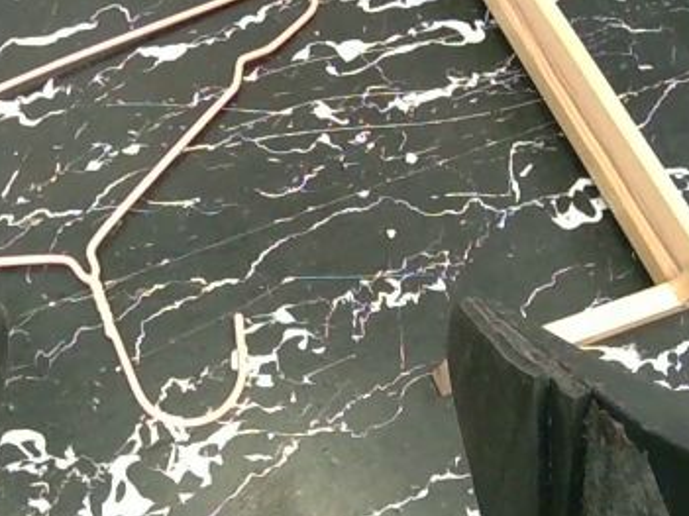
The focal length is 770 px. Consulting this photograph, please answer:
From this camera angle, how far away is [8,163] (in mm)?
397

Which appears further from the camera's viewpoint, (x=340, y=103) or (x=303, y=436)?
(x=340, y=103)

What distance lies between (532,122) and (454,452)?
19.7 centimetres

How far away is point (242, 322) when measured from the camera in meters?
0.381

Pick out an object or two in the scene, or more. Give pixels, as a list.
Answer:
- lone pink-red hanger (34, 77)

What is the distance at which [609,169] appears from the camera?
426mm

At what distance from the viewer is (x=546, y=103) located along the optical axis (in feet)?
1.511

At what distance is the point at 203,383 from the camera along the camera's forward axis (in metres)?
0.366

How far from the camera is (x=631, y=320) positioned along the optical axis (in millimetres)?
387

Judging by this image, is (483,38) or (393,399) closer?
(393,399)

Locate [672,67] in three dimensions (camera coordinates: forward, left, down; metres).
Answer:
(0.486, -0.200, -0.117)

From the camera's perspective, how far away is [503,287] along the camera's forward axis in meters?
0.409

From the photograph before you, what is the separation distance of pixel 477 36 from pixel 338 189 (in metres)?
0.142

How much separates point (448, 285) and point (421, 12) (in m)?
0.181

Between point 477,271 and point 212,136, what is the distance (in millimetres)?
160

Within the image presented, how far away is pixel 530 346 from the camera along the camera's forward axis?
0.118 meters

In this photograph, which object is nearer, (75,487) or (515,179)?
(75,487)

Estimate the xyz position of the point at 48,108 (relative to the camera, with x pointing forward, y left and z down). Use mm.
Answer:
(414, 165, -83)
